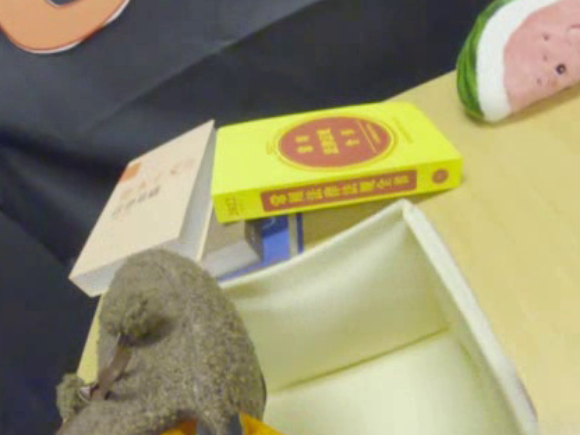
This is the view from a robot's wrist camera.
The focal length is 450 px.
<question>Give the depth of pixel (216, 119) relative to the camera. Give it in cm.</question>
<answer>~80.3 cm</answer>
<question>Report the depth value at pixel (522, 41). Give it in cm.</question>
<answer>~45.1 cm</answer>
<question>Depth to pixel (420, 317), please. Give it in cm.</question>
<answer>~29.5 cm</answer>
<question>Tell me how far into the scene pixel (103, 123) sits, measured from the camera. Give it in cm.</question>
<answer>~77.6 cm</answer>
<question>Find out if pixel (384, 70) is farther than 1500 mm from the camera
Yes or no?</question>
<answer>No</answer>
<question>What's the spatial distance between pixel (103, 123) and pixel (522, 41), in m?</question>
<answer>~0.714 m</answer>
